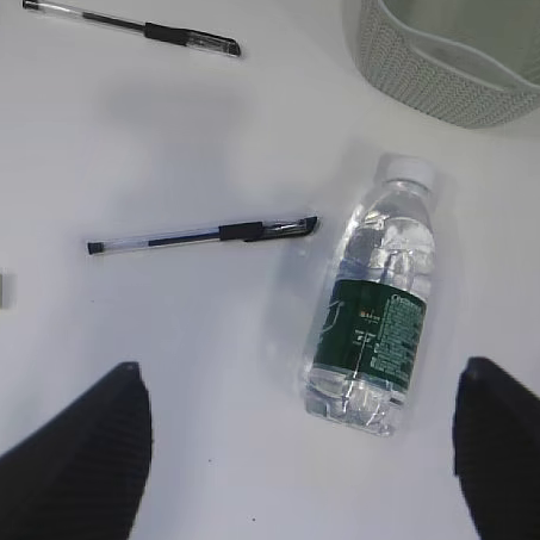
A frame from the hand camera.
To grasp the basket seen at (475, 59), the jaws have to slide right.
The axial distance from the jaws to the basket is 0.263 meters.
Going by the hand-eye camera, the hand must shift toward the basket up.
